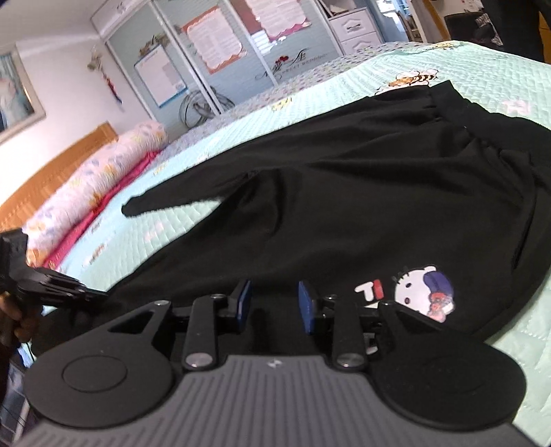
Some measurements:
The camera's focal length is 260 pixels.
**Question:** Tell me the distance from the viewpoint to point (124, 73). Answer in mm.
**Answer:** 2038 mm

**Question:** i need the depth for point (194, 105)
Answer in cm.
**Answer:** 230.4 cm

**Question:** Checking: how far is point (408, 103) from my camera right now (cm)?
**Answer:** 27.4 cm

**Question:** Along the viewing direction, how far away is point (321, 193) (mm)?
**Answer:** 221 mm

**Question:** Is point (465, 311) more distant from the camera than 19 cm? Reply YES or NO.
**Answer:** NO

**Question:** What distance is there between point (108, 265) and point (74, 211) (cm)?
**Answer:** 85.4 cm

